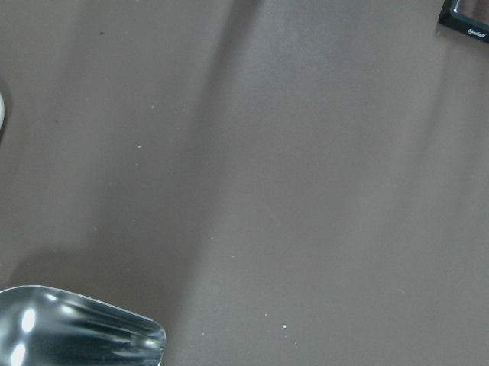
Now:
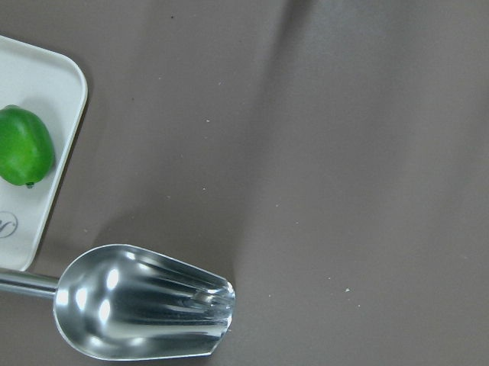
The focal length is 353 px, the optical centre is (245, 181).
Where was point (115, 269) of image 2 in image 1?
[31, 311]
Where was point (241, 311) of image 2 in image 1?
[173, 351]
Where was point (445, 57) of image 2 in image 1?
[387, 87]
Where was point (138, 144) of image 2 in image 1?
[62, 171]
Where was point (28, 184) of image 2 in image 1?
out of view
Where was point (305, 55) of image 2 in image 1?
[244, 79]
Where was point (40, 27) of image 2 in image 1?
out of view
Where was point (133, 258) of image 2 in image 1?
[53, 299]
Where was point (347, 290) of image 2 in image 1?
[284, 326]
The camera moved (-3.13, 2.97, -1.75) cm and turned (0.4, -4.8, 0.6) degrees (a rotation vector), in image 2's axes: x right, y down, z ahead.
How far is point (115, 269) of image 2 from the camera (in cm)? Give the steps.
In image 1: (31, 311)
Lens distortion: small
Corrected for the turn = (31, 311) rotated by (-0.4, 4.8, -0.6) degrees = (70, 310)
Shift in x = 70 - 115 = -45 px
Pixels from centre = 70 - 245 = -175 px
Depth = (focal length * move right - pixels from centre * move ahead) / shift = (353 * (-3.13) - (-175) * (-1.75)) / (-45) = (-1104.89 - 306.25) / (-45) = -1411.14 / (-45) = 31.4 cm
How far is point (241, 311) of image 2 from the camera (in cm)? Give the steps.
In image 1: (173, 351)
Lens distortion: small
Corrected for the turn = (173, 351) rotated by (-0.4, 4.8, -0.6) degrees = (205, 352)
Shift in y = 352 - 311 = 41 px
Pixels from centre = 352 - 181 = 171 px
Depth = (focal length * move down - pixels from centre * move ahead) / shift = (353 * 2.97 - 171 * (-1.75)) / 41 = (1048.41 - (-299.25)) / 41 = 1347.66 / 41 = 32.9 cm
